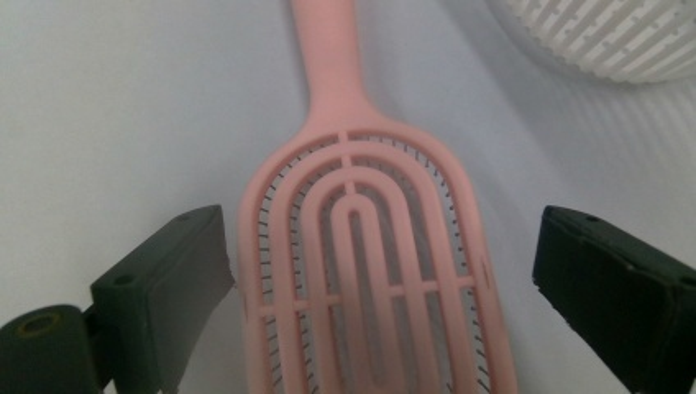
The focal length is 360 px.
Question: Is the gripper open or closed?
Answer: The gripper is open.

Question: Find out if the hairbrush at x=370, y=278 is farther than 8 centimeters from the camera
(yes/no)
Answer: yes

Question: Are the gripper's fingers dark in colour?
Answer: Yes, the gripper's fingers are dark.

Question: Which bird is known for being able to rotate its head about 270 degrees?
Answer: The owl can rotate its head about 270 degrees.

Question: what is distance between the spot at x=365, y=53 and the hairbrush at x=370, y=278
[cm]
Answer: 10.2

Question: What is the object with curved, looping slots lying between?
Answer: The two gripper fingers

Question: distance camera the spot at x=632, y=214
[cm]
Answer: 13.9

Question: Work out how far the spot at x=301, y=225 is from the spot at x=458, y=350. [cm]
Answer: 5.9

